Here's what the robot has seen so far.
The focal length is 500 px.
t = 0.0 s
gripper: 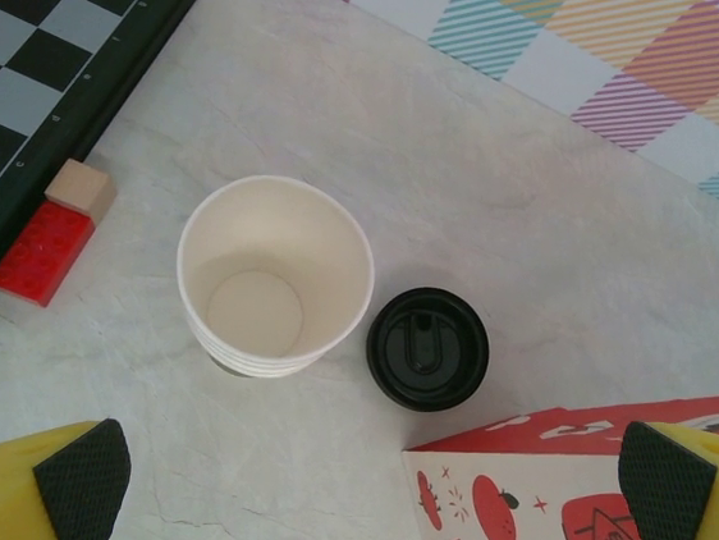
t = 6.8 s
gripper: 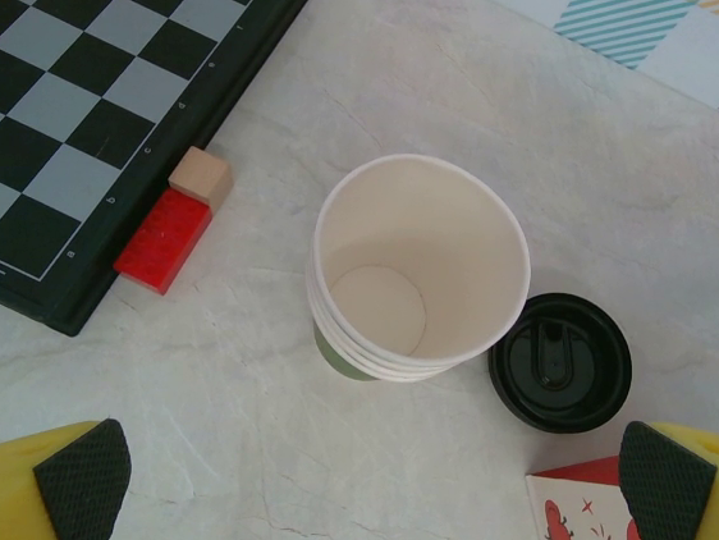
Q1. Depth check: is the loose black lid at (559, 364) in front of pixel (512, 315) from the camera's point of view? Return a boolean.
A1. False

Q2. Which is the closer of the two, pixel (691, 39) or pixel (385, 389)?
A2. pixel (385, 389)

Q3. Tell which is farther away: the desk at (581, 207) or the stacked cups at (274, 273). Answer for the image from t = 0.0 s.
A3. desk

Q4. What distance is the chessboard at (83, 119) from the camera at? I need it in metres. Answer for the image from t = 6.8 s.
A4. 0.319

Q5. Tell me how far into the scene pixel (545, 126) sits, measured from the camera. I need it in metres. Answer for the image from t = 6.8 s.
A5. 0.429

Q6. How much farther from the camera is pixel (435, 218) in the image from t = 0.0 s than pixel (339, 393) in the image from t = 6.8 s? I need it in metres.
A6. 0.118

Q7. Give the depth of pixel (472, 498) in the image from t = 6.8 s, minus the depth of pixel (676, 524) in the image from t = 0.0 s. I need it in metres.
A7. 0.241

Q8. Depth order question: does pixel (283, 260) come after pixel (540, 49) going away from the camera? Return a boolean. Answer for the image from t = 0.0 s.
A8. False

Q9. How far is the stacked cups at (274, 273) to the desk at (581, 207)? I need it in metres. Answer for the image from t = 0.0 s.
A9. 0.336

